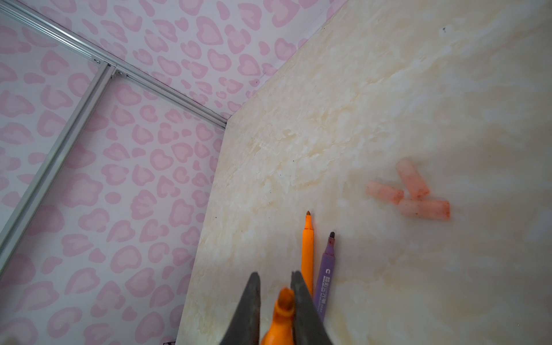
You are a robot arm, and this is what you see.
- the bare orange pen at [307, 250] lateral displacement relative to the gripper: 2 inches to the right
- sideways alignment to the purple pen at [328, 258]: 3 inches to the right
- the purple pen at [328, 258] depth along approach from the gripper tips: 4 inches
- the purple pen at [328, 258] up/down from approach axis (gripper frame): 4 inches down
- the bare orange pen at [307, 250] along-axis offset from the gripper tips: 5 inches
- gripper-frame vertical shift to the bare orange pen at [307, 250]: 5 inches down
